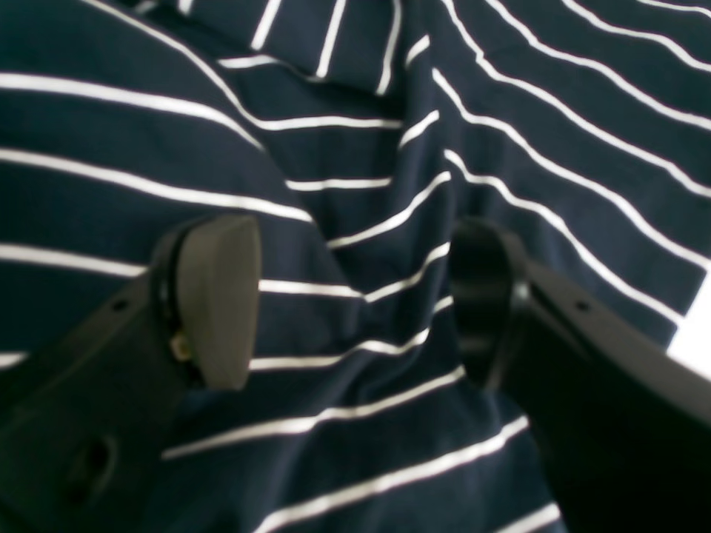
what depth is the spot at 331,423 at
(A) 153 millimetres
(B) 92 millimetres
(A) 153 millimetres
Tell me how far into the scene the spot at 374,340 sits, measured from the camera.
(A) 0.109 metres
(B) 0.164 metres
(B) 0.164 metres
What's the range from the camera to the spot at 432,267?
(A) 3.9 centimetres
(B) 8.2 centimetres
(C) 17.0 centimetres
(C) 17.0 centimetres
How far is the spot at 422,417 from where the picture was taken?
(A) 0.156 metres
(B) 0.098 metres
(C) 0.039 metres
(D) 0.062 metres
(A) 0.156 metres
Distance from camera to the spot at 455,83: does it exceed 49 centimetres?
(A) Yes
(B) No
(B) No
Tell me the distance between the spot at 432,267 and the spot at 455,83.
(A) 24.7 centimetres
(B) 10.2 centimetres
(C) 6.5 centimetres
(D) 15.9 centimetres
(B) 10.2 centimetres
